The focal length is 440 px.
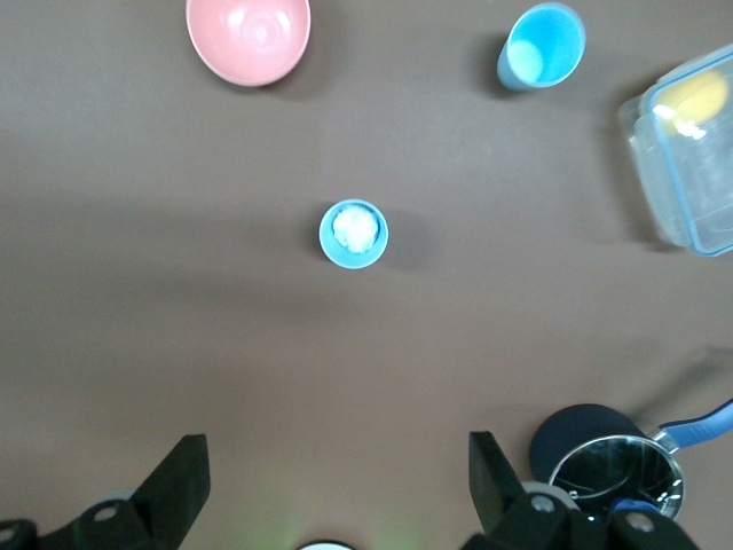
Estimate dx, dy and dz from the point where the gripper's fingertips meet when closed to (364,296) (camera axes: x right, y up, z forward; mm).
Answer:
(5, 34, 434)

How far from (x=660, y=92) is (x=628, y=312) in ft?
0.906

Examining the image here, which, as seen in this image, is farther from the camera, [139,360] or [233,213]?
[139,360]

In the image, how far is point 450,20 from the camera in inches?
20.38

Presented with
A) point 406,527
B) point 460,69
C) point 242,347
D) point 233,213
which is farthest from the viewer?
point 406,527

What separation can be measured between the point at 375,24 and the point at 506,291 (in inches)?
14.57

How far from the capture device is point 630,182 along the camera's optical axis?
0.551 m

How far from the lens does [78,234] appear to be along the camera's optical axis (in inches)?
23.29

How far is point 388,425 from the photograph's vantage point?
639 mm

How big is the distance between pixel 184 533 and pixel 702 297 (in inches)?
26.43

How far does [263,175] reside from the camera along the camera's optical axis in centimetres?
56.6

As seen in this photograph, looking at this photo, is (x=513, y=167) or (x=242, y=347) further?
(x=242, y=347)

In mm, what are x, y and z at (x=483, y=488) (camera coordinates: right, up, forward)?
(34, -62, 129)

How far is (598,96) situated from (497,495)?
55.4 centimetres

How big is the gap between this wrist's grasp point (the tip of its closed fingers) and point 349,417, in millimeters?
496

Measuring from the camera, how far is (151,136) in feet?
1.836

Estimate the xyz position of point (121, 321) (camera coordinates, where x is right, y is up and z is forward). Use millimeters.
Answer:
(-347, -62, 618)

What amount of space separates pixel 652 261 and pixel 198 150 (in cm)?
60.2

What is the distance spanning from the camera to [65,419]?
0.657 m

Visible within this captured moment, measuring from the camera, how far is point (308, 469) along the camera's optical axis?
0.660m

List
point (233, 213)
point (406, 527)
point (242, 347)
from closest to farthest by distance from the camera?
point (233, 213) < point (242, 347) < point (406, 527)

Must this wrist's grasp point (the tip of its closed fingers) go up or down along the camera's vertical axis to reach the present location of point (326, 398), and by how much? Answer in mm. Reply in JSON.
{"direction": "down", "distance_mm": 114}

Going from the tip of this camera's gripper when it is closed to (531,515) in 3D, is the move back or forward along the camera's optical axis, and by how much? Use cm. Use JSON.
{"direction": "back", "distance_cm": 6.3}

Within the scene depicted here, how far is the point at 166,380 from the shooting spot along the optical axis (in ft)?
2.087

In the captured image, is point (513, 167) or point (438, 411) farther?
point (438, 411)

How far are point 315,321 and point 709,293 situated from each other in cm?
52.4

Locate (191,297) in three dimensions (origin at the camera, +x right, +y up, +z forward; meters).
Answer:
(-0.244, -0.028, 0.606)
